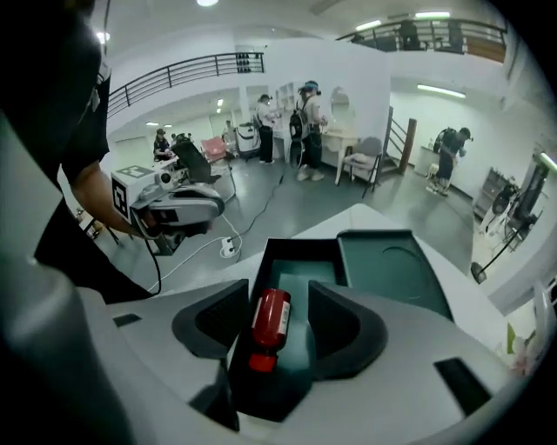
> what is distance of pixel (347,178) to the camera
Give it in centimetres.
216.7
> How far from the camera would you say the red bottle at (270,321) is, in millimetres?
147
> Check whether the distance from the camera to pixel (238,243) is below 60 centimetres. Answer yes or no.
no
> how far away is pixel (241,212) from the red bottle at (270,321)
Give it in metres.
1.600
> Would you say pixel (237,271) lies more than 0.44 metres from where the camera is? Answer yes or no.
no
